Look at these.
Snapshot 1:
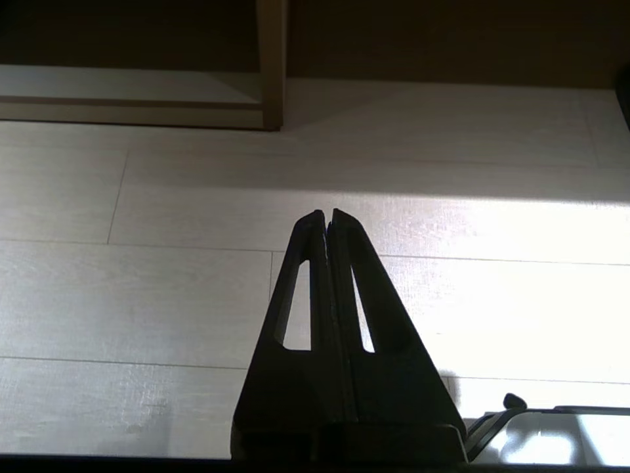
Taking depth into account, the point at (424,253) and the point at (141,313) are 19.0 inches apart.
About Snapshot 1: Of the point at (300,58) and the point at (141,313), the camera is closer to the point at (141,313).
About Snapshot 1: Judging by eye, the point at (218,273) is 27.9 inches from the camera.
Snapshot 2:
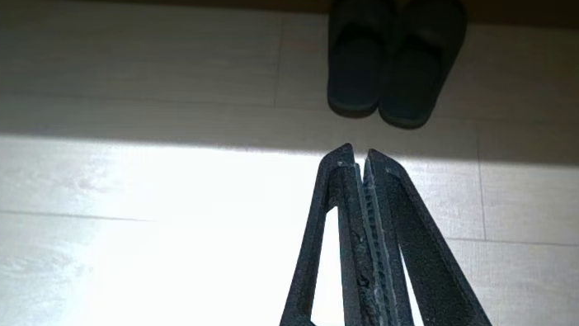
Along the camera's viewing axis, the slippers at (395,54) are 32.5 inches out.
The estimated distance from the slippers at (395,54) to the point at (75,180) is 19.9 inches.
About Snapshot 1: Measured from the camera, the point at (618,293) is 28.9 inches away.
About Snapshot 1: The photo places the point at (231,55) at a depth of 31.3 inches.
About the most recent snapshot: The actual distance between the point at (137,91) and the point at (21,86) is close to 7.0 inches.
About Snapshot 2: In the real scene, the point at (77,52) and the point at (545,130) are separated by 28.8 inches, point to point.
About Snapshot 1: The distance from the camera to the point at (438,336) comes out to 27.3 inches.
